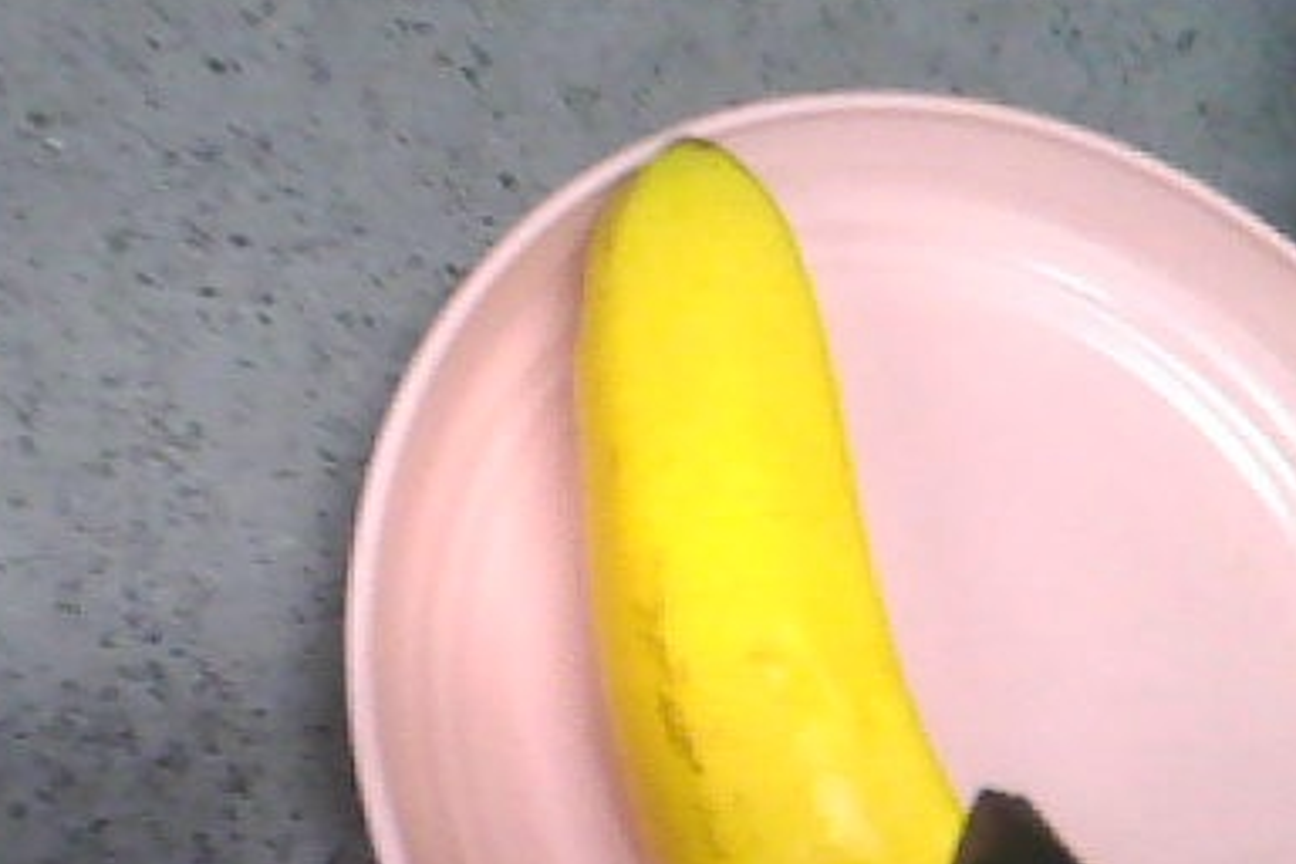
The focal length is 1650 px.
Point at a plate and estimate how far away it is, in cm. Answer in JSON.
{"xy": [1182, 612], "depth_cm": 27.6}
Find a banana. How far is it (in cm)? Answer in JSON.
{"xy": [744, 646], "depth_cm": 21.7}
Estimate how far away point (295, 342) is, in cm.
26.3
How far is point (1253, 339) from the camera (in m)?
0.281
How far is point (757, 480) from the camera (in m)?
0.225
